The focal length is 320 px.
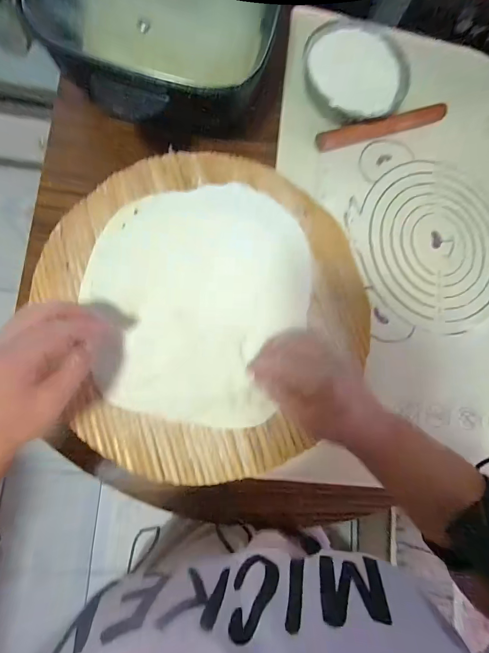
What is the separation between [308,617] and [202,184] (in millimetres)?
410

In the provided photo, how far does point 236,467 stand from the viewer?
1.104ft

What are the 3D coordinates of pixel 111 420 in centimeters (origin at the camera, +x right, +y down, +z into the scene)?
(-13.5, 9.6, 32.4)

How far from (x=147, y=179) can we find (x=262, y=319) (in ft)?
0.704

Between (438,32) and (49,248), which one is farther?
(438,32)

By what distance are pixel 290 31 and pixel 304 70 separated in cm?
10.7

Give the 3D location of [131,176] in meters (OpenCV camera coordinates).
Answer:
(-0.132, -0.175, 0.372)

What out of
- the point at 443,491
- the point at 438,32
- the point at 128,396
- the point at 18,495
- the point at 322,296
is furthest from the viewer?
the point at 18,495

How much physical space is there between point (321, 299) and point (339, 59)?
43.3 cm

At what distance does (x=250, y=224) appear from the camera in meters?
0.348

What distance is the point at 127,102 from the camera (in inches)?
17.37

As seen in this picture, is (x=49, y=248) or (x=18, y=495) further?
(x=18, y=495)

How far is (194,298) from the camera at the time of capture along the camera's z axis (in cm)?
33.1

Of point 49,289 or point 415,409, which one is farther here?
point 415,409

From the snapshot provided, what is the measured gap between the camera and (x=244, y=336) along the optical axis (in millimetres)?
343

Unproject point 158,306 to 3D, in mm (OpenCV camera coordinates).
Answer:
(-89, -21, 328)

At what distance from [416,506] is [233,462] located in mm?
170

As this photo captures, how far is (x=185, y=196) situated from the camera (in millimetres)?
364

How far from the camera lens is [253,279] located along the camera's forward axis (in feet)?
1.119

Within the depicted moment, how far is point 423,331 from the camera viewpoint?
1.642 ft

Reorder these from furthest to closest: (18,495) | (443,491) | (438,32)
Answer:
1. (18,495)
2. (438,32)
3. (443,491)

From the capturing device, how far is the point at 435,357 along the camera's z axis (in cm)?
50.1

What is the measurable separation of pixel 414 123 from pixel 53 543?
1.448 metres
